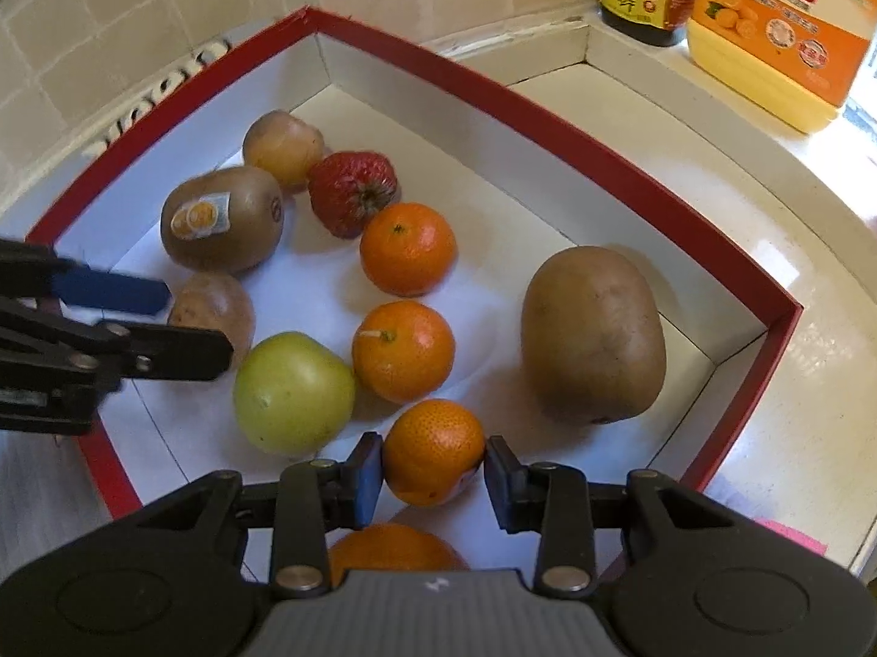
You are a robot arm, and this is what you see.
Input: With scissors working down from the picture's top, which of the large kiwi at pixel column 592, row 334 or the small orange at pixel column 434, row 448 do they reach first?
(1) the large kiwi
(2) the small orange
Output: (1) the large kiwi
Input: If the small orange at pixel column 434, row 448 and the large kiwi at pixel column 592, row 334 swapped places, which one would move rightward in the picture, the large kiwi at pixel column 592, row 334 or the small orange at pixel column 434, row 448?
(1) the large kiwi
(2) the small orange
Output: (2) the small orange
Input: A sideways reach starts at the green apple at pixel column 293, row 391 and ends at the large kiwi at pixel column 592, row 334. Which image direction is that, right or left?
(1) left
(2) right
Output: (2) right
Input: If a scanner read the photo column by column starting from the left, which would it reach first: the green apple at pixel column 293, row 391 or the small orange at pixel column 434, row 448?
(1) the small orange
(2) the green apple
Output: (2) the green apple
